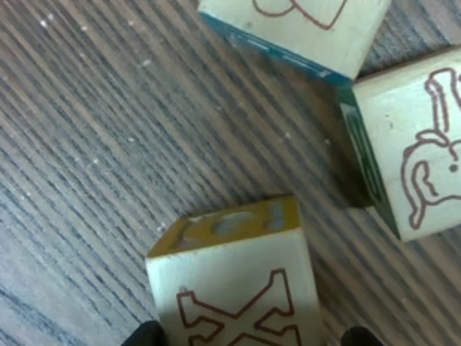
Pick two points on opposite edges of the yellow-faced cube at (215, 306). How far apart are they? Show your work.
Real size ≈ 2.9 cm
Endpoints: (160, 318), (313, 286)
Size in the image = √((313 − 160)² + (318 − 286)²) = 156 px
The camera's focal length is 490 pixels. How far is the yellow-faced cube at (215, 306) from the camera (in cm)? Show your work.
Depth = focal length × real size ÷ size in the image = 490 × 2.9 ÷ 156 = 9.1 cm
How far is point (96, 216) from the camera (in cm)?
11.8
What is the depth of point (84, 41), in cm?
11.2
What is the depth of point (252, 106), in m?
0.113
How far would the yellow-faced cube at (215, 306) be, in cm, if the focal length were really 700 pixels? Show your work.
Depth = focal length × real size ÷ size in the image = 700 × 2.9 ÷ 156 = 13.0 cm
